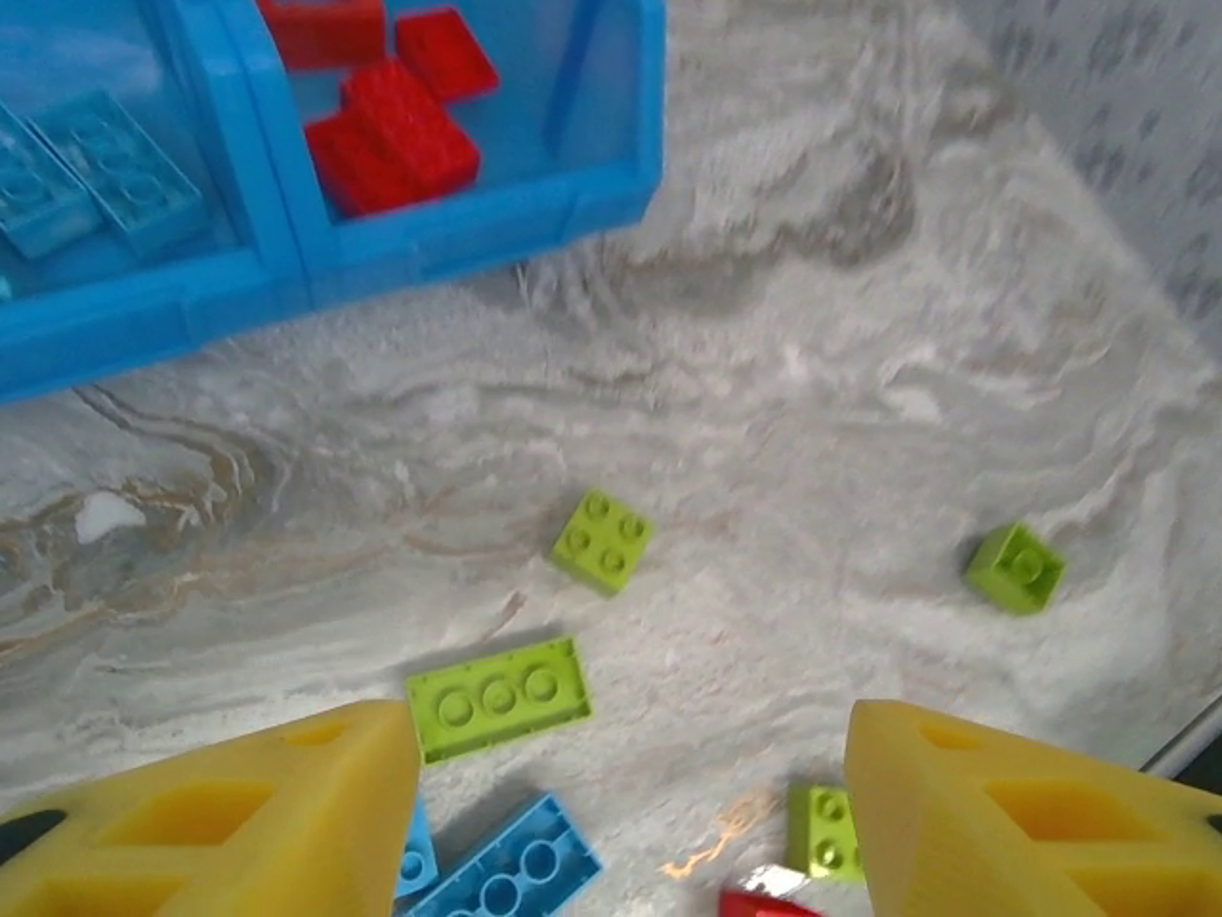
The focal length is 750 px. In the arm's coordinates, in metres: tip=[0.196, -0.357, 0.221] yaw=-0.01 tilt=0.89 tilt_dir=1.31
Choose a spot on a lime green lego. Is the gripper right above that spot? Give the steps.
Lime green lego: pixel (478, 705)
Where the gripper would land: (467, 769)
Offset right in the image ~ 0.002 m
Offset up in the image ~ 0.021 m
Image right, in the arm's axes = (cos(yaw), sin(yaw)) = (cos(-0.01), sin(-0.01)) = (1.000, -0.010)
Image up, in the arm's axes = (-sin(yaw), cos(yaw)) = (0.010, 1.000)
Move = offset right * image right + offset up * image up = 0.002 * (1.000, -0.010) + 0.021 * (0.010, 1.000) = (0.002, 0.021) m
New position = tip + move = (0.196, -0.357) + (0.002, 0.021) = (0.198, -0.336) m
Distance to move = sqrt(0.002**2 + 0.021**2) = 0.021 m
Lined up (within 0.02 m)? 0.021 >= 0.02, so no
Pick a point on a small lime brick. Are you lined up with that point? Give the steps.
Small lime brick: pixel (1016, 568)
Where the gripper would land: (467, 769)
Offset right in the image ~ 0.241 m
Offset up in the image ~ 0.086 m
Image right, in the arm's axes = (cos(yaw), sin(yaw)) = (cos(-0.01), sin(-0.01)) = (1.000, -0.010)
Image up, in the arm's axes = (-sin(yaw), cos(yaw)) = (0.010, 1.000)
Move = offset right * image right + offset up * image up = 0.241 * (1.000, -0.010) + 0.086 * (0.010, 1.000) = (0.242, 0.084) m
New position = tip + move = (0.196, -0.357) + (0.242, 0.084) = (0.438, -0.273) m
Distance to move = sqrt(0.242**2 + 0.084**2) = 0.256 m
Lined up (within 0.02 m)? 0.256 >= 0.02, so no
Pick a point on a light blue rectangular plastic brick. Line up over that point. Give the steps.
Light blue rectangular plastic brick: pixel (142, 191)
Where the gripper would land: (467, 769)
Offset right in the image ~ -0.147 m
Offset up in the image ~ 0.210 m
Image right, in the arm's axes = (cos(yaw), sin(yaw)) = (cos(-0.01), sin(-0.01)) = (1.000, -0.010)
Image up, in the arm's axes = (-sin(yaw), cos(yaw)) = (0.010, 1.000)
Move = offset right * image right + offset up * image up = -0.147 * (1.000, -0.010) + 0.210 * (0.010, 1.000) = (-0.145, 0.211) m
New position = tip + move = (0.196, -0.357) + (-0.145, 0.211) = (0.051, -0.146) m
Distance to move = sqrt((-0.145)**2 + 0.211**2) = 0.256 m
Already lined up (within 0.02 m)? 0.256 >= 0.02, so no
